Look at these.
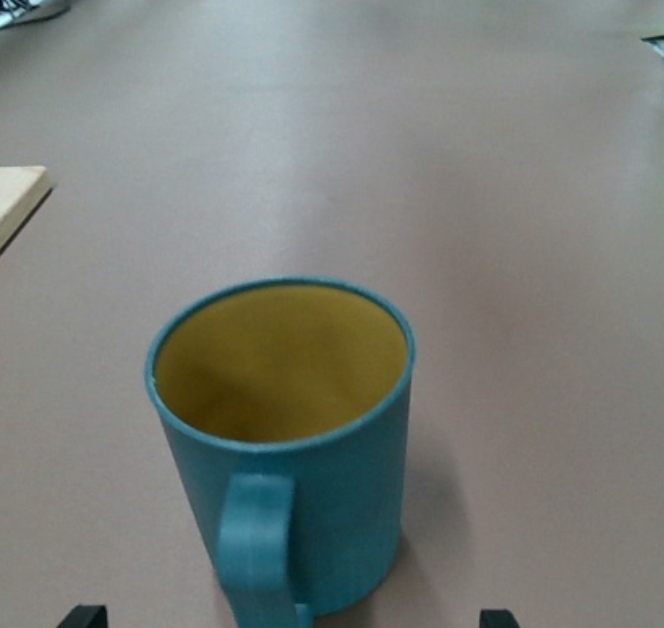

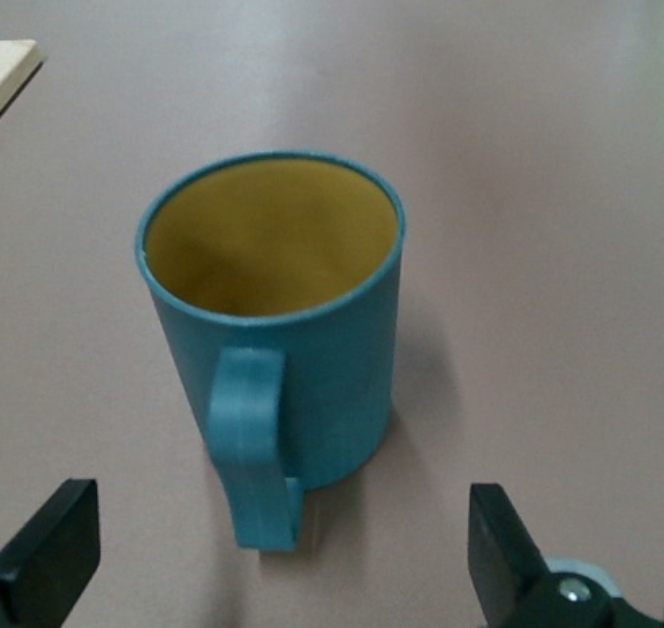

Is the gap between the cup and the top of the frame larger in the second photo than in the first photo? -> no
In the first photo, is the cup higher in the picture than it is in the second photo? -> no
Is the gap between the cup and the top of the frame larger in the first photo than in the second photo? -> yes
